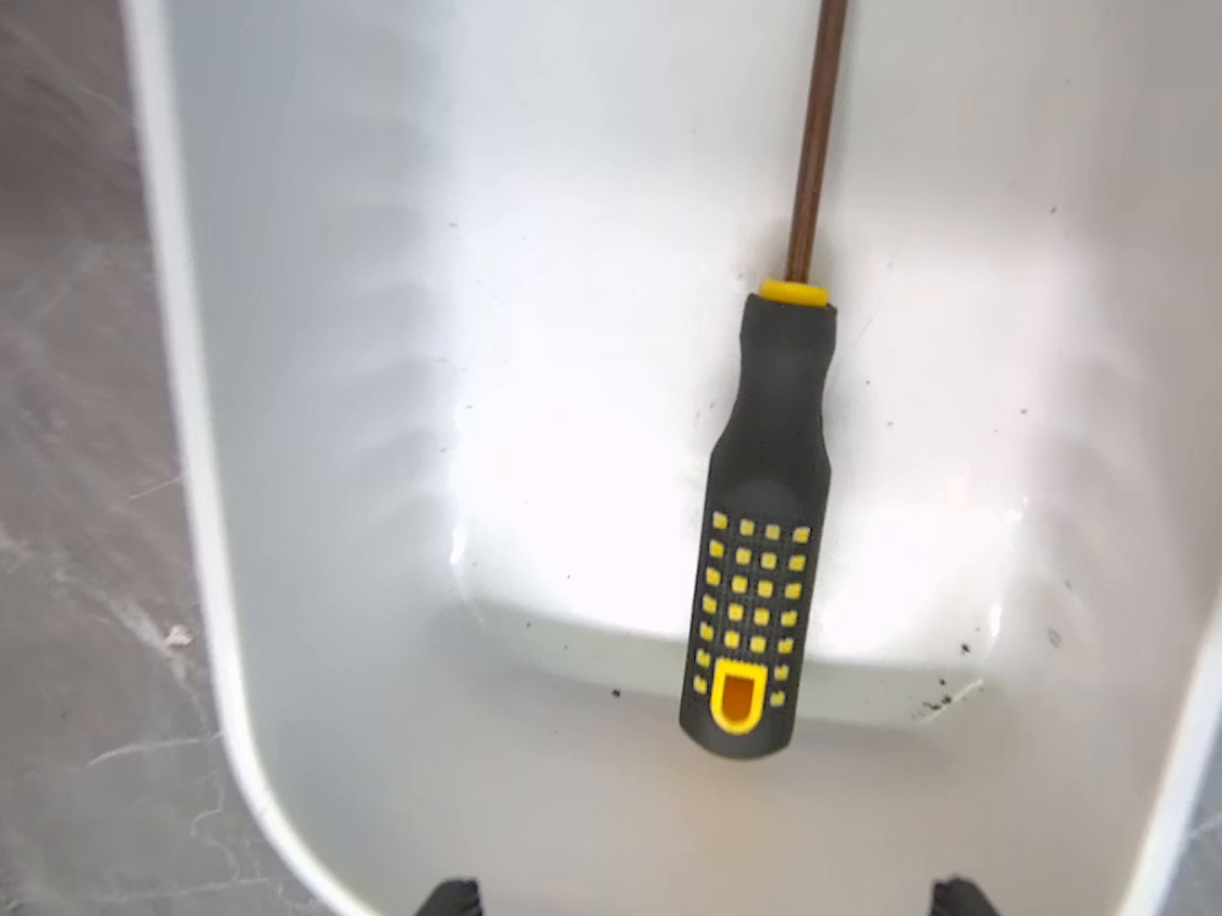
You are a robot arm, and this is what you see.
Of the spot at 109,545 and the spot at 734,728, the spot at 734,728 is higher.
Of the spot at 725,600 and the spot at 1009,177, the spot at 1009,177 is lower.
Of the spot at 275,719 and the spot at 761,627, the spot at 761,627 is lower.
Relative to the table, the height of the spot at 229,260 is 5 cm.
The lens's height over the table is 18 cm.
